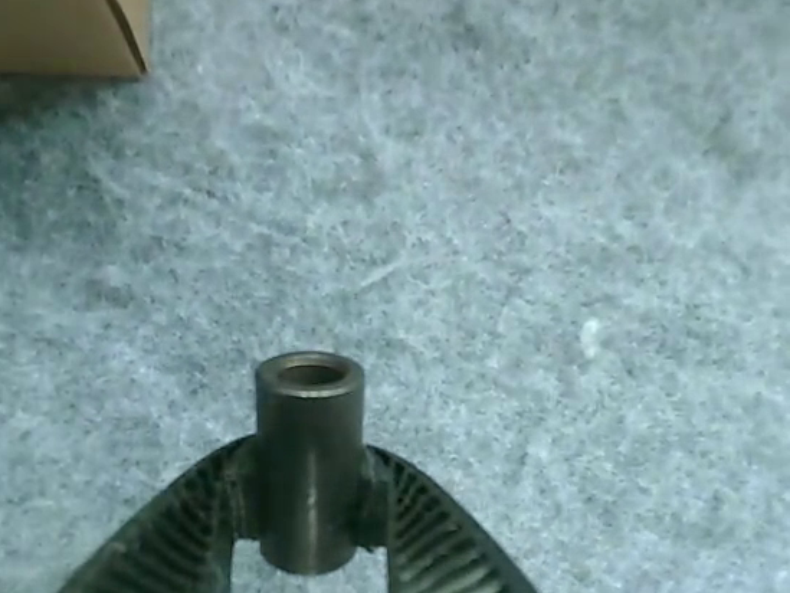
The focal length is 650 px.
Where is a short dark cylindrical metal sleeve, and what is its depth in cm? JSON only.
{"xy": [311, 452], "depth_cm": 10.5}
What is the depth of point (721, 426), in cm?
16.2
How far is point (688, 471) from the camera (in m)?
0.161
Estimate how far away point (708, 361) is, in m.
0.162
